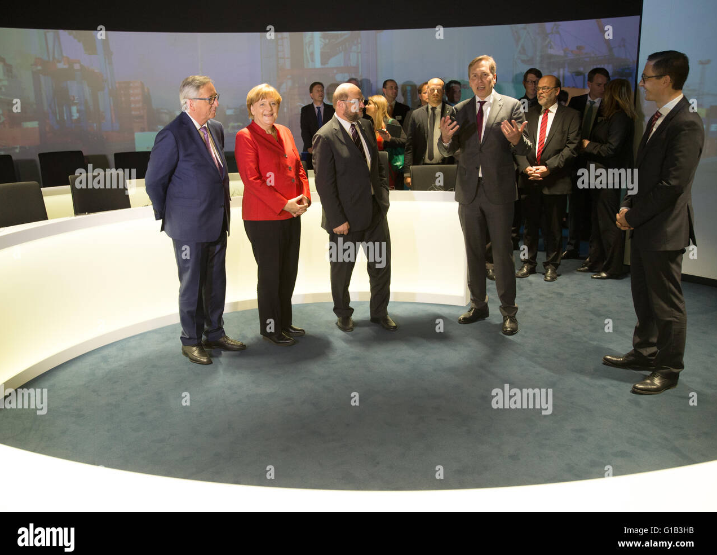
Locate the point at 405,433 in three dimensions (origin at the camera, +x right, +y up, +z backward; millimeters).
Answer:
(219, -726, -2778)

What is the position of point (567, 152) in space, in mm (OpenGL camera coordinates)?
(1822, 1091, -5203)

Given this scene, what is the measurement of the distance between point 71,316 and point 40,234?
1.77 ft

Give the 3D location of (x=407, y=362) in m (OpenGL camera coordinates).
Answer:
(0.29, -0.52, -3.60)

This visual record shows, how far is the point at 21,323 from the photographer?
3.30 meters

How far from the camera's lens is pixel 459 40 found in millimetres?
7769

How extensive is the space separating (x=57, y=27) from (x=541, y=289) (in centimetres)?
581

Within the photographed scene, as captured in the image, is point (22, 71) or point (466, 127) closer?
point (466, 127)

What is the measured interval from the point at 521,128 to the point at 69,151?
534cm

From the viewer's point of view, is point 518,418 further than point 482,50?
No

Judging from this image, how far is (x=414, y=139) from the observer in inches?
222

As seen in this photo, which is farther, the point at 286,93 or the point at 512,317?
the point at 286,93

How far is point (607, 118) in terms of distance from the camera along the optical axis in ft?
16.9

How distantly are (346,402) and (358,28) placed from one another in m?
5.60

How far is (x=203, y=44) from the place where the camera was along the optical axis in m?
8.02

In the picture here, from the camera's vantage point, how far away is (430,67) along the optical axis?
7958mm

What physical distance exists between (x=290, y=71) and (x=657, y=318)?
6.41 metres

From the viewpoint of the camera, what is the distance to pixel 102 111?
767 cm

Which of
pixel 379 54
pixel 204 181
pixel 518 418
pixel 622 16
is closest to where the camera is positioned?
pixel 518 418

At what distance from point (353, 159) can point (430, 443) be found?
77.2 inches

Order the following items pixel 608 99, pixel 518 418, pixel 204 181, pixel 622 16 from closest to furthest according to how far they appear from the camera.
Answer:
pixel 518 418 → pixel 204 181 → pixel 608 99 → pixel 622 16

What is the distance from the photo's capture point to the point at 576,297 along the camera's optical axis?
4809 millimetres

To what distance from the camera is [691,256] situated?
201 inches
